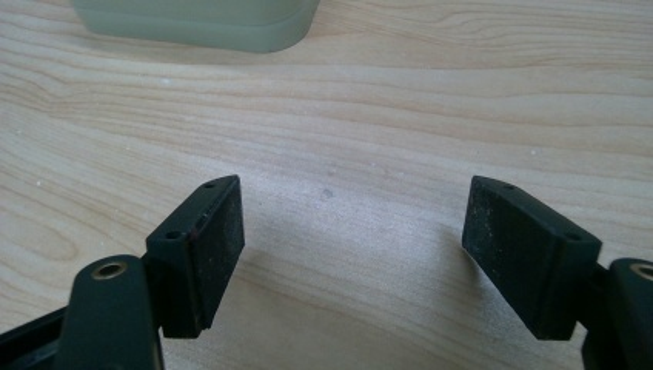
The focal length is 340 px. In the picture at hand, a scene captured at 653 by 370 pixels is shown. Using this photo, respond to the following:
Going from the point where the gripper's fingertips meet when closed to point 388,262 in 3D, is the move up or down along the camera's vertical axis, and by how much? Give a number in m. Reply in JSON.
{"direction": "down", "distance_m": 0.018}

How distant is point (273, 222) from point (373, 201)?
35 mm

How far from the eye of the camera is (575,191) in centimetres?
11.5

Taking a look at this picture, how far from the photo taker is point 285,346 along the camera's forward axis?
0.318 ft

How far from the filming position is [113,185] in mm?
125

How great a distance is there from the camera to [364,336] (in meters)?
0.097

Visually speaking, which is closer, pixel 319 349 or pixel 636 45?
pixel 319 349

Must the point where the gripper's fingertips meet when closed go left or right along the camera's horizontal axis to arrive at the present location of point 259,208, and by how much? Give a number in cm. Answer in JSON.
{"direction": "left", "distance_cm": 3.2}

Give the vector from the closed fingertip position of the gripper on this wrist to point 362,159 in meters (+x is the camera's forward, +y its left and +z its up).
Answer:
(0.013, -0.005, 0.016)

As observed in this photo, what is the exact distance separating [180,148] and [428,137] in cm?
9.7

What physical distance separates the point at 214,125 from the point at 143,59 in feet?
0.191

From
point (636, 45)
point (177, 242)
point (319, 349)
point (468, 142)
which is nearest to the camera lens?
point (177, 242)

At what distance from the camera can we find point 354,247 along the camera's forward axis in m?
0.110

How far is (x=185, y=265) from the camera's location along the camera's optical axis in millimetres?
62

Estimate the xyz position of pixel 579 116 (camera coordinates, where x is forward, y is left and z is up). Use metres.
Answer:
(0.130, -0.099, 0.027)

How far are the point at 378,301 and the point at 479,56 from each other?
0.116 metres

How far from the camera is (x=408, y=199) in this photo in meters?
0.117

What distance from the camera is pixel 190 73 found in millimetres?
151

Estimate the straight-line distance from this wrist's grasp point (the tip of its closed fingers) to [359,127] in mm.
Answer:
36

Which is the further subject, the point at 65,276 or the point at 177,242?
the point at 65,276

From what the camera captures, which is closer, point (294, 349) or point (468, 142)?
point (294, 349)

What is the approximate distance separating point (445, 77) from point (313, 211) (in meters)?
0.083

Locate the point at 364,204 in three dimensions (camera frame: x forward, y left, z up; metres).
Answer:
(0.117, -0.013, -0.007)

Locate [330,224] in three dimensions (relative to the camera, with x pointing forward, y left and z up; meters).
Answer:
(0.114, -0.001, -0.013)

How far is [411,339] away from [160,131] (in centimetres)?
12.0

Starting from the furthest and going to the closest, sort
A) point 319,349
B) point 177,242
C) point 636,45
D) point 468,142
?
point 636,45, point 468,142, point 319,349, point 177,242

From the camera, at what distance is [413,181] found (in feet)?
0.394
